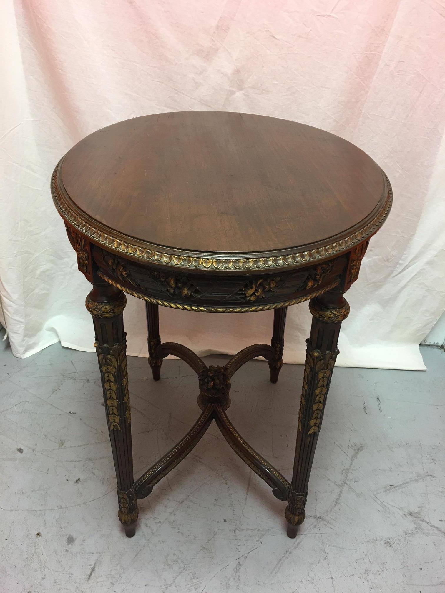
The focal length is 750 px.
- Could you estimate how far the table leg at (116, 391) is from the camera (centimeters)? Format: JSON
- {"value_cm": 152.2}
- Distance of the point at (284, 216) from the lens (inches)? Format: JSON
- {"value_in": 52.7}
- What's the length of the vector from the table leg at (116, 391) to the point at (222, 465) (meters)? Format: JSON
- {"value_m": 0.532}
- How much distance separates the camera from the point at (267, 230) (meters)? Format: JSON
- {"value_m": 1.299}
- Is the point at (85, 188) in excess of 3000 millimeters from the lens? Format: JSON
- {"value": false}
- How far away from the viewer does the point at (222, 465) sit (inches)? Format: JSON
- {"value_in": 76.5}
